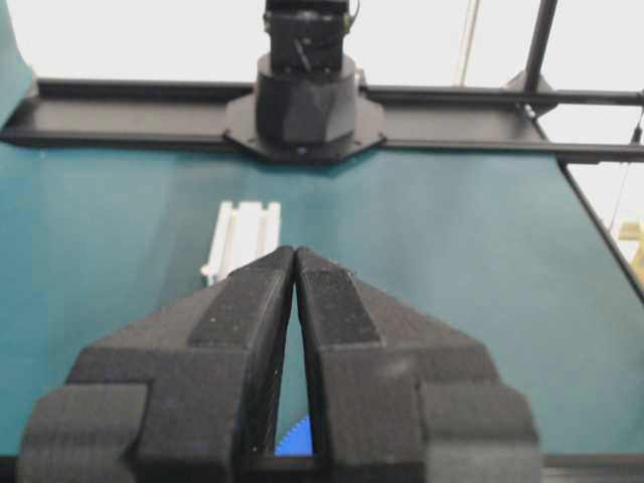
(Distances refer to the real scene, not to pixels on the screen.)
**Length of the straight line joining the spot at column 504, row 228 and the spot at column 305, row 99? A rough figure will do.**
About 29 cm apart.

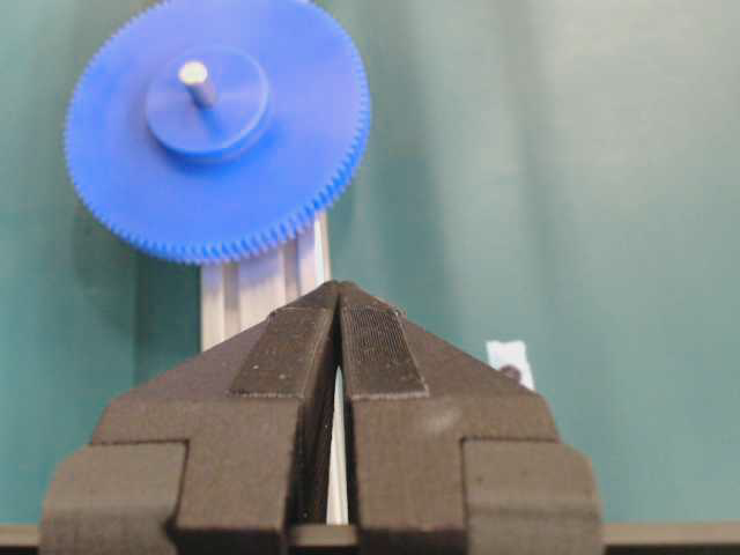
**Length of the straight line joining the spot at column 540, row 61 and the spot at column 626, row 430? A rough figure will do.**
About 21 cm apart.

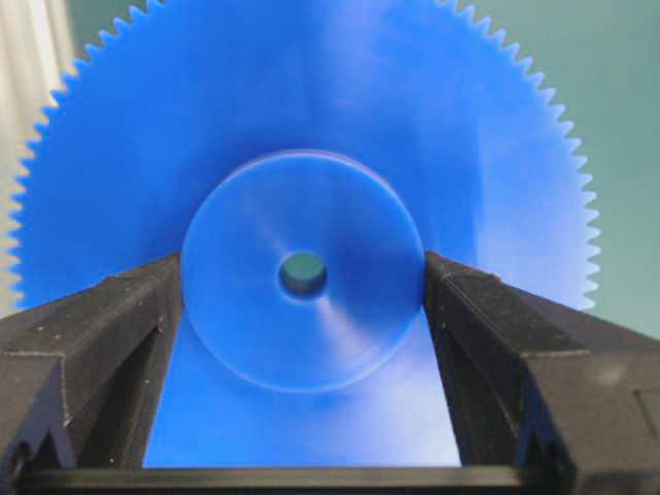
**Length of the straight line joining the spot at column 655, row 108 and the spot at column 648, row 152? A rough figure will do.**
About 2 cm apart.

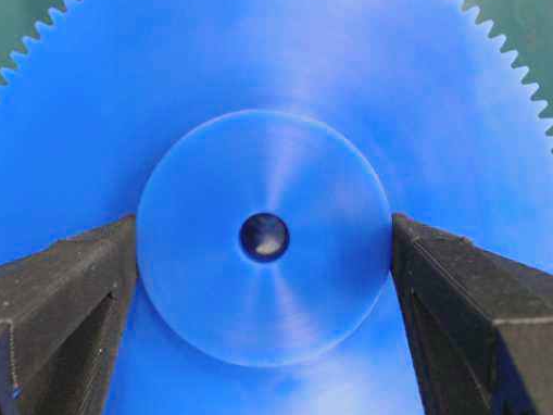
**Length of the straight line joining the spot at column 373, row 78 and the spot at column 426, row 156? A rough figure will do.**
About 2 cm apart.

